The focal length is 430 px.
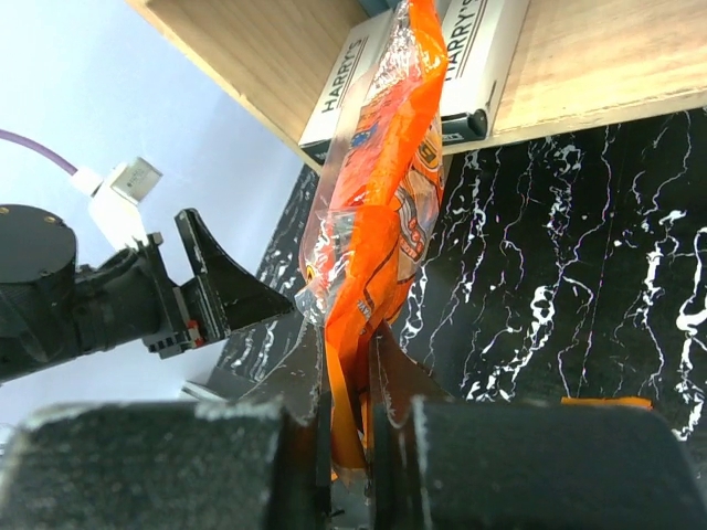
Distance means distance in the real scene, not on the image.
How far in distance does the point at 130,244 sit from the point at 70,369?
467mm

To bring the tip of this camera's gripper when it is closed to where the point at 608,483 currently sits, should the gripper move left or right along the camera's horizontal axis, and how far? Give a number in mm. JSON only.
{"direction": "right", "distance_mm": 19}

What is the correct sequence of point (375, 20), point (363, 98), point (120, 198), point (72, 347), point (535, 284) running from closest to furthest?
point (363, 98)
point (72, 347)
point (120, 198)
point (375, 20)
point (535, 284)

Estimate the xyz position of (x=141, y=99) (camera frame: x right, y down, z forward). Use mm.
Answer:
(-353, -277, 700)

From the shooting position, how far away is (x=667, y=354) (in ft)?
1.230

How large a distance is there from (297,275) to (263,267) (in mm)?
108

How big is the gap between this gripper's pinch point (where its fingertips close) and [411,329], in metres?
0.412

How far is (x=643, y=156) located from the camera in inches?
18.35

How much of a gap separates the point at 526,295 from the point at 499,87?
240mm

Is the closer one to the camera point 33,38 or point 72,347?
point 72,347

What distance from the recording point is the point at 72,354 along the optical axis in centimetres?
28.8

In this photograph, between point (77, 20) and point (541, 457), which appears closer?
point (541, 457)

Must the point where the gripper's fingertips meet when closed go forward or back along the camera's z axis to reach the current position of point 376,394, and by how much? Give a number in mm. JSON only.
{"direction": "back", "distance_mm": 66}

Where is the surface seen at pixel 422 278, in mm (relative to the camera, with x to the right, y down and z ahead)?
(86, 12, 577)

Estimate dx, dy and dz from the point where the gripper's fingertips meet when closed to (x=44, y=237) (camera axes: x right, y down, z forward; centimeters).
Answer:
(-17.1, -3.7, 8.7)

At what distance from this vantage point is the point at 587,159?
0.507 meters

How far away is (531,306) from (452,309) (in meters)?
0.096

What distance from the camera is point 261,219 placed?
881mm

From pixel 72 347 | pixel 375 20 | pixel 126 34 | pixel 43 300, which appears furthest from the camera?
pixel 126 34

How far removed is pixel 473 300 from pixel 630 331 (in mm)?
165

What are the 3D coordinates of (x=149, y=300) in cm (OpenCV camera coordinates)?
(-15.2, 2.3, 31.4)

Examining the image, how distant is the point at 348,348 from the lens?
0.106 metres

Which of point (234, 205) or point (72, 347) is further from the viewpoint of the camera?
point (234, 205)

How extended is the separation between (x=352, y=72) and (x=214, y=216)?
48.2 cm

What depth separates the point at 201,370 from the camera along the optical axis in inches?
31.63

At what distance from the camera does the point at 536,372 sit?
43.5 centimetres

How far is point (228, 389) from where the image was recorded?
0.724 m
